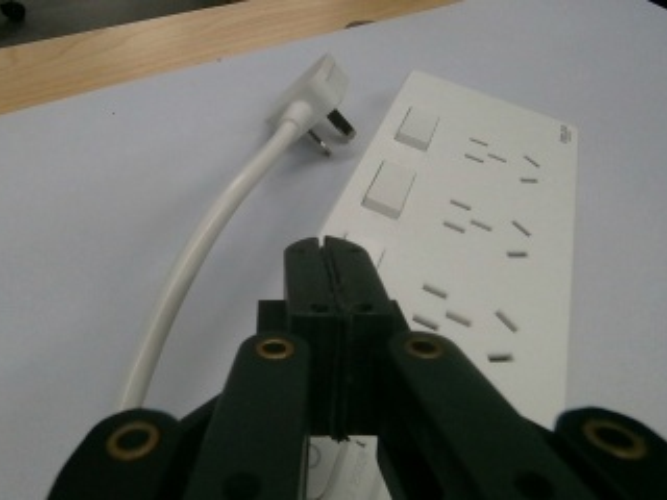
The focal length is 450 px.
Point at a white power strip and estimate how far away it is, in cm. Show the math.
Location: (455, 207)
Edge pixels: (358, 164), (570, 284)
Size in the image = sqrt((570 - 358)^2 + (284 - 164)^2) = 244 px
True size ≈ 8.5 cm
Depth = focal length * true size / size in the image = 450 * 8.5 / 244 = 15.7 cm
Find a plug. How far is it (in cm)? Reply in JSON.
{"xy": [309, 98], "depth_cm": 18.9}
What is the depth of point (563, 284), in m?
0.15
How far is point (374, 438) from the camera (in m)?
0.10
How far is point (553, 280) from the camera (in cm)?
15.4
